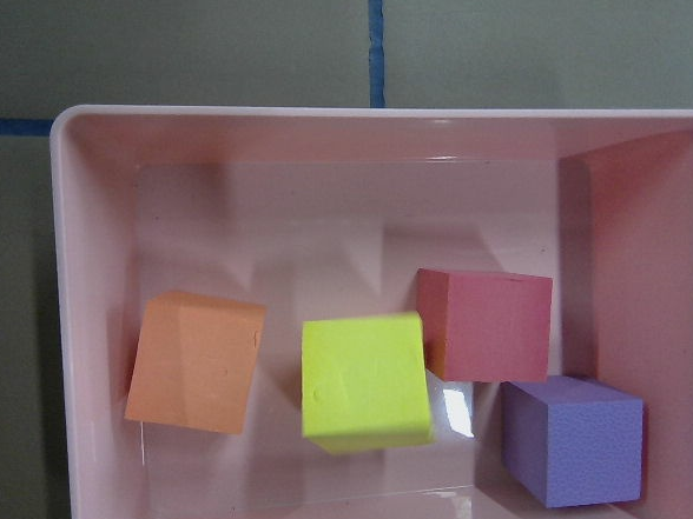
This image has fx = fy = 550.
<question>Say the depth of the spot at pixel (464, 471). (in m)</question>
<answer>0.374</answer>
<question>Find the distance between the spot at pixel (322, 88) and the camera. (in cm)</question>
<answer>35.3</answer>
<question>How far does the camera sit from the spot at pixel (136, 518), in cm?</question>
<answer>32.0</answer>
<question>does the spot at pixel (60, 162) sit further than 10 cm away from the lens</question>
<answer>Yes.</answer>
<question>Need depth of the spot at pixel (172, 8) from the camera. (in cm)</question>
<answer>33.8</answer>
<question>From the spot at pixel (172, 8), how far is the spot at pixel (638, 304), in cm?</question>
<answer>34.4</answer>
